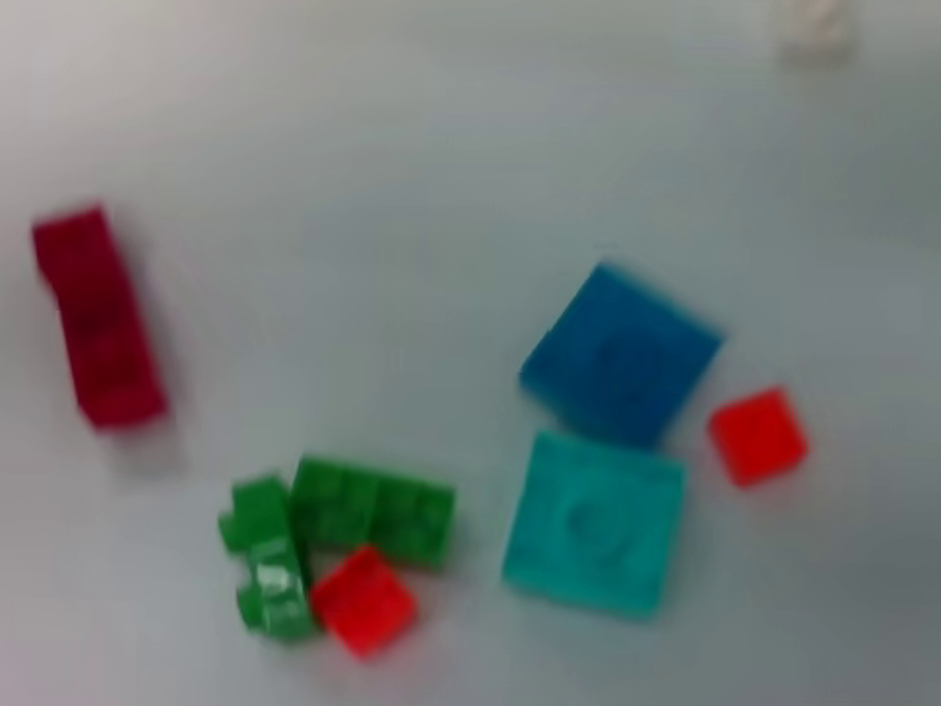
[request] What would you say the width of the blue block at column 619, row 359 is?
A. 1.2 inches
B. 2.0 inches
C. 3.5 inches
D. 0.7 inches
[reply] A
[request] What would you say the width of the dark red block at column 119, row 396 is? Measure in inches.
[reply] 0.6 inches
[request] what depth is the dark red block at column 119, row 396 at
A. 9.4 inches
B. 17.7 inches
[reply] A
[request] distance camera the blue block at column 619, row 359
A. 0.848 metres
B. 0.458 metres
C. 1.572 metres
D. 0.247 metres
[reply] D
